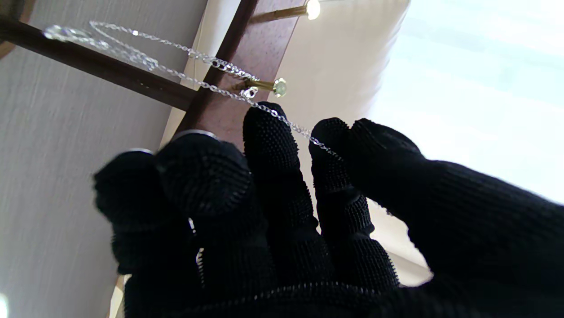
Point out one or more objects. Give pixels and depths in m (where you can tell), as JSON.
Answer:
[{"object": "peg", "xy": [264, 86], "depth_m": 0.142}, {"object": "necklace", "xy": [184, 77]}]

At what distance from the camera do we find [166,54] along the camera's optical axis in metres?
0.34

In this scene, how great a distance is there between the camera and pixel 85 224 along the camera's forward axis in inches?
12.46

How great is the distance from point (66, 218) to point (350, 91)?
0.39 m

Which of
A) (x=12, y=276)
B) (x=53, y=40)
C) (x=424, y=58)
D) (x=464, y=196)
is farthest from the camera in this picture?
(x=424, y=58)

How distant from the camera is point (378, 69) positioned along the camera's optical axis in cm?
34.6

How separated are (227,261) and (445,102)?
383 mm

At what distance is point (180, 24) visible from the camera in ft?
1.12

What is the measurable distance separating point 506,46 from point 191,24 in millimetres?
443

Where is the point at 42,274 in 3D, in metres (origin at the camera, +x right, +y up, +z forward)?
(-0.270, -0.129, 0.279)

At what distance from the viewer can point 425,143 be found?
356 mm

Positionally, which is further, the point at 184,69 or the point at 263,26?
the point at 184,69

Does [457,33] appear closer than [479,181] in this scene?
No

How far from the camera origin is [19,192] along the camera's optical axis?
0.731 ft

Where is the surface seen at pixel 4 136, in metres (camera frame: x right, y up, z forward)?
(-0.218, 0.018, 0.195)

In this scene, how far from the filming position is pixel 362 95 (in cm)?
35.6

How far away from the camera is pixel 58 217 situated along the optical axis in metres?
0.27

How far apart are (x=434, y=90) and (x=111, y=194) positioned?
15.57 inches
